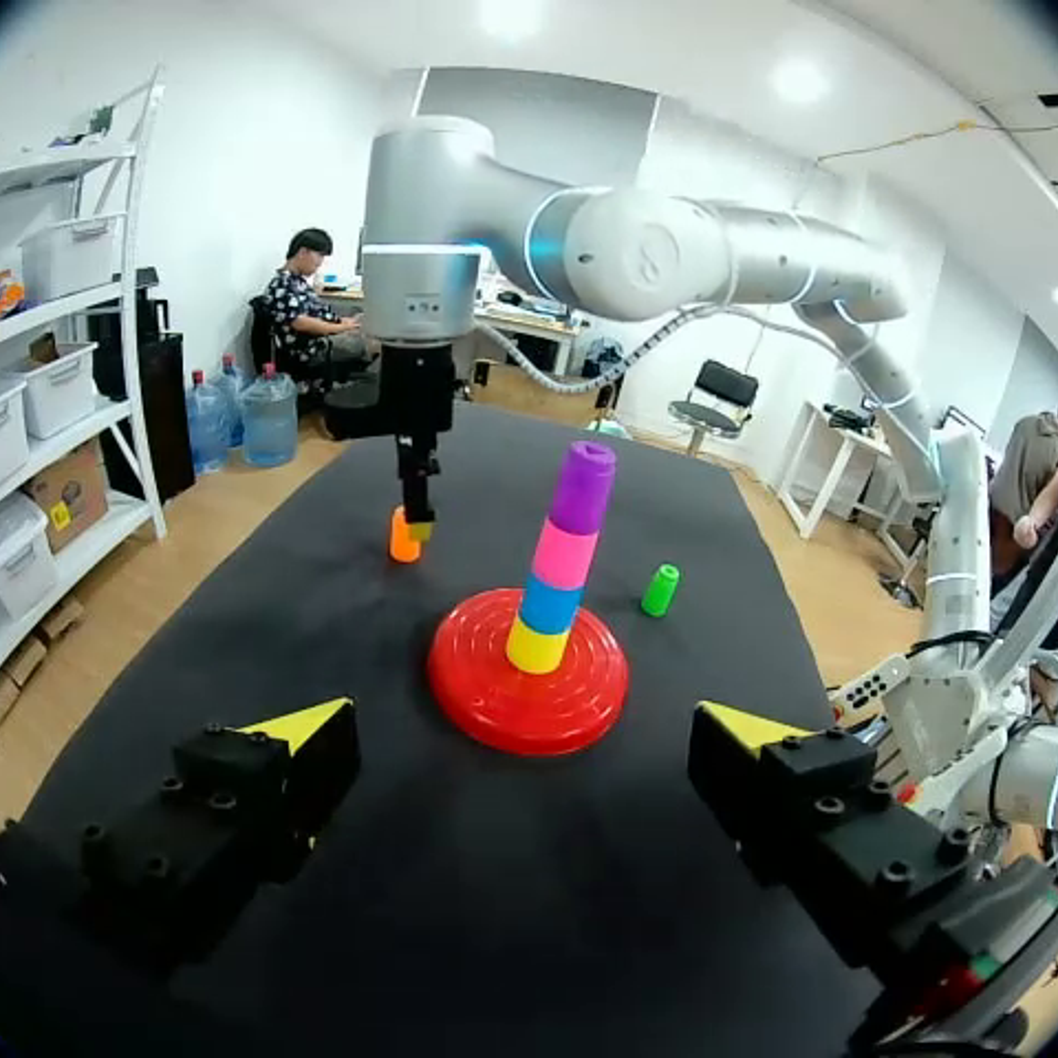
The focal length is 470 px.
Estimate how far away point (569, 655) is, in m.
0.389
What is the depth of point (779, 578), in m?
0.613
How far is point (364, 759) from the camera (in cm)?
29.6
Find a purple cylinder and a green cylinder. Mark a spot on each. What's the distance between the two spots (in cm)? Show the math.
Purple cylinder: pixel (591, 463), depth ≈ 27.5 cm
Green cylinder: pixel (660, 594), depth ≈ 47.5 cm
Offset in the image plane ≈ 14.7 cm
Depth offset = 47.5 − 27.5 = 20.0 cm
Total distance = √(offset in the image plane² + depth offset²) = √(14.7² + 20.0²) = 24.8 cm
